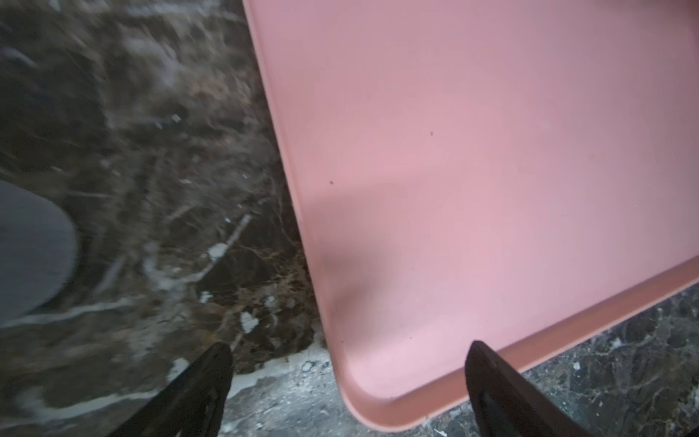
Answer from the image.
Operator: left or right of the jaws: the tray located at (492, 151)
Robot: right
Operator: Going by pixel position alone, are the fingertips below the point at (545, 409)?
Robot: no
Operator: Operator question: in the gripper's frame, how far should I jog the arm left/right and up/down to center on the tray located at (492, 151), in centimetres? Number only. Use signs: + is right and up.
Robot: 10.1, 5.1
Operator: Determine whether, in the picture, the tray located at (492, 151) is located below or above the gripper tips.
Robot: above
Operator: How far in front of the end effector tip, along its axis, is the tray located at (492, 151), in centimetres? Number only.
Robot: 10.5
